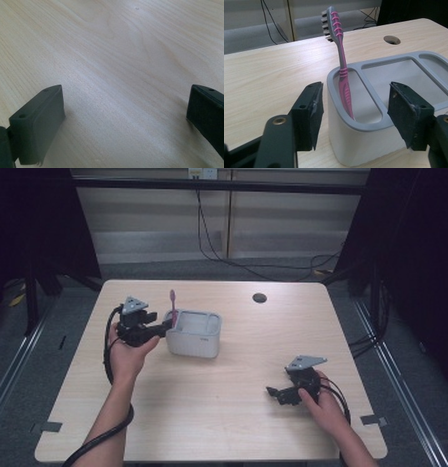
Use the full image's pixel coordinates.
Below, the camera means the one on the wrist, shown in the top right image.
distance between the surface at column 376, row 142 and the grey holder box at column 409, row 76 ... 12 cm
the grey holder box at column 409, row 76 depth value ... 21 cm
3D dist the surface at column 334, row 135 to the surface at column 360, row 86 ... 6 cm
